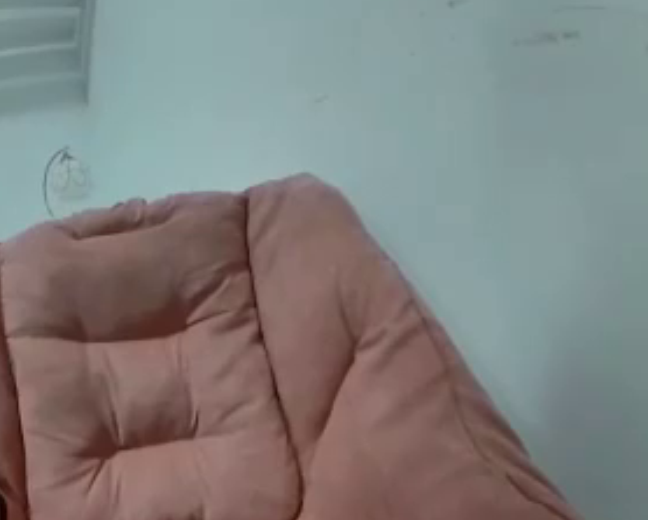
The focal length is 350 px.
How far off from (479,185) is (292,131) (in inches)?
14.09

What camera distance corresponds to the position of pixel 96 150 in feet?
4.760

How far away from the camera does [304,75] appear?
0.682m

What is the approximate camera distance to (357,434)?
309 mm

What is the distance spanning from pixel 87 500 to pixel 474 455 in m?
0.394

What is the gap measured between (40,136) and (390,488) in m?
1.802

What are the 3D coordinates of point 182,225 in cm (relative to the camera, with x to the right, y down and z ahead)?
(-17.6, -5.2, 44.7)

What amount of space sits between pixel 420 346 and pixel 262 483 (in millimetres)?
228

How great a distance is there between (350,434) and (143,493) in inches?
9.74

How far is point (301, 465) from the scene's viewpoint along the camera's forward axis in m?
0.376

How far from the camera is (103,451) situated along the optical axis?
314mm

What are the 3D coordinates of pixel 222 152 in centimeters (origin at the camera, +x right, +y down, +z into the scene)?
(-22.6, -26.6, 86.5)

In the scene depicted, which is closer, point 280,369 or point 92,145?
point 280,369

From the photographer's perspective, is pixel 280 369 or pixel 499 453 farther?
pixel 280 369

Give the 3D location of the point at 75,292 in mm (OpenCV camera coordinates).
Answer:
(-289, 22, 355)

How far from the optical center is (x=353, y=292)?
0.413 m

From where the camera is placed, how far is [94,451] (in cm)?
30.4

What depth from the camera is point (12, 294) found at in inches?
12.87

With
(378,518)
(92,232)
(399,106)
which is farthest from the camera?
(399,106)

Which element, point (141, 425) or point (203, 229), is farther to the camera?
point (203, 229)

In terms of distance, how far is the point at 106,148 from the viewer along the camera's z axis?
136.8cm

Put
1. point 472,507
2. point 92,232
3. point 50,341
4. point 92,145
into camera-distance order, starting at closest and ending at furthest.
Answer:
1. point 472,507
2. point 50,341
3. point 92,232
4. point 92,145

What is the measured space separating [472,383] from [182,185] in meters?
0.920
